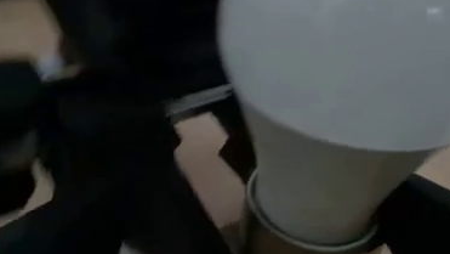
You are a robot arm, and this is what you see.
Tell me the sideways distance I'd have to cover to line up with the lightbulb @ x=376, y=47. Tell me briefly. Around 1.5 cm to the right.
